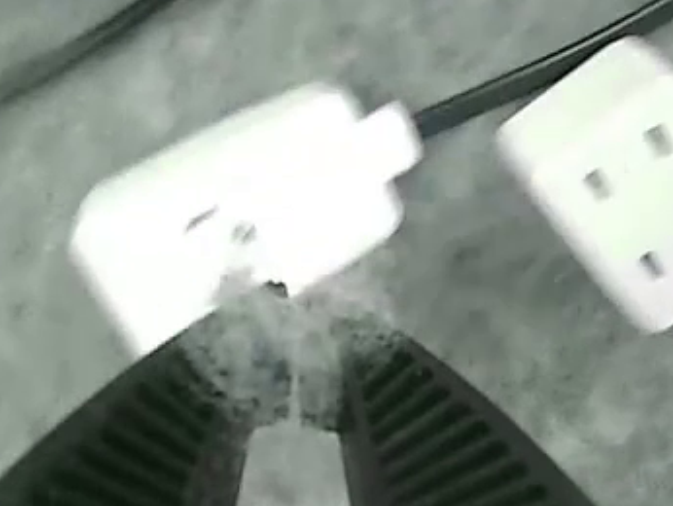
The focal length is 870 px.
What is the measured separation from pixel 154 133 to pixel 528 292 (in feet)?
0.260

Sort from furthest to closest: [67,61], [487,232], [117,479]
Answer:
[487,232], [67,61], [117,479]

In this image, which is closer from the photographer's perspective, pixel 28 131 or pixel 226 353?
pixel 226 353

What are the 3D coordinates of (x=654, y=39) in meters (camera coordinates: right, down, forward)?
(0.059, -0.040, 0.160)

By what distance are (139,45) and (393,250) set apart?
0.197ft

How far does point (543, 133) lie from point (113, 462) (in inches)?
3.36

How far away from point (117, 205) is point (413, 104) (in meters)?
0.055

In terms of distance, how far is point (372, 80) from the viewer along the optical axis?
156 millimetres

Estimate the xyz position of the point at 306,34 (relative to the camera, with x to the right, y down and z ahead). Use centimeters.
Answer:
(-0.5, -3.8, 15.1)

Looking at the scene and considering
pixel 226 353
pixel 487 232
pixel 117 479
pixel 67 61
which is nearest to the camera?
pixel 117 479

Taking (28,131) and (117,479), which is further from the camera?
(28,131)

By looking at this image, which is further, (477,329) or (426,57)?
(477,329)

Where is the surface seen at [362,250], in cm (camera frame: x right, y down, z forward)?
(0.5, -0.1, 15.1)

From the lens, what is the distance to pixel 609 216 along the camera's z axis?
0.148 m

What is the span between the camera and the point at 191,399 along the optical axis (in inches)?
4.42

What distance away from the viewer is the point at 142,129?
154mm

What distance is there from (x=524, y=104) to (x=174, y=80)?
6.4cm

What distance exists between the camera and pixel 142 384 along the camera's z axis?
111 mm

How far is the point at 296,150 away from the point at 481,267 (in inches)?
1.98

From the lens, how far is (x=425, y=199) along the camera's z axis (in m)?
0.166

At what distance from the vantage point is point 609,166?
5.67 inches

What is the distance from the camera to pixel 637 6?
0.157 m

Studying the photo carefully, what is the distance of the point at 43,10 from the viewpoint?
14.4cm
